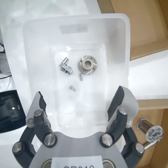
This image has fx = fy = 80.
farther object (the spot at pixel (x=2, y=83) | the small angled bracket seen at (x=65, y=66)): the spot at pixel (x=2, y=83)
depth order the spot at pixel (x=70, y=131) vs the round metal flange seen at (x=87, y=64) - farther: the spot at pixel (x=70, y=131)
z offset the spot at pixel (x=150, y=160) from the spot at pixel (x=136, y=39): 60 millimeters
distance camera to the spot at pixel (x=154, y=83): 255 millimeters
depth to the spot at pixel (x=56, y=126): 265 millimeters
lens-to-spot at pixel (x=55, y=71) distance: 242 millimeters
